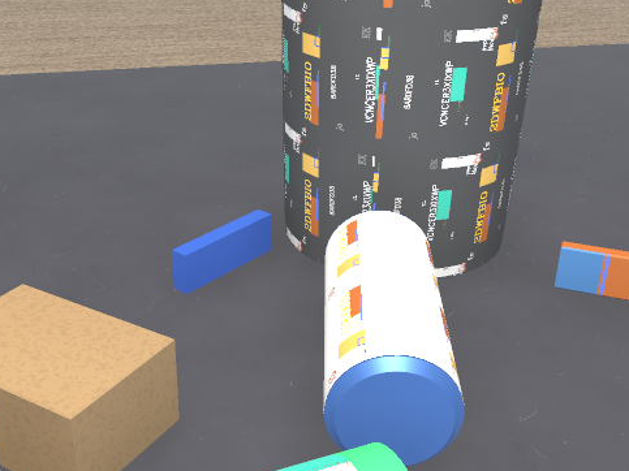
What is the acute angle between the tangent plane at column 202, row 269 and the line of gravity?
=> ~0°.
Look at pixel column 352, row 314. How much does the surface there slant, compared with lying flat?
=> ~37°.
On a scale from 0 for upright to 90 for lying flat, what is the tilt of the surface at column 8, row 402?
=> ~0°.
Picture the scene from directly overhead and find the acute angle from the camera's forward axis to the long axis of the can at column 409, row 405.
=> ~0°.
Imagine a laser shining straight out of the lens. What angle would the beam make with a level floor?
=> ~27°.
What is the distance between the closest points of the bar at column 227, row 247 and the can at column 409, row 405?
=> ~58 millimetres.
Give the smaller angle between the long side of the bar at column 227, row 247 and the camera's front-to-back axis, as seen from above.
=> ~38°.
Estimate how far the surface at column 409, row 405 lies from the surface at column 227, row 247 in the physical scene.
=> ~179 millimetres.
